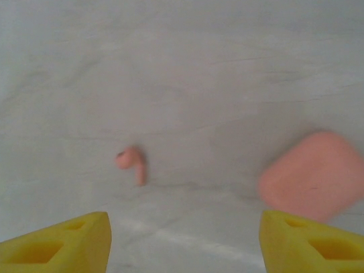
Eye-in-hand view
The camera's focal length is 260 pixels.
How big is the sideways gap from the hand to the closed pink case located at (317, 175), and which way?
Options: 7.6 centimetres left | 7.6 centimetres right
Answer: 7.6 centimetres right
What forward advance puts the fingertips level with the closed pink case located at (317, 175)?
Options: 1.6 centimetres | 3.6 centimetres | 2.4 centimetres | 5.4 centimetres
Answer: 5.4 centimetres
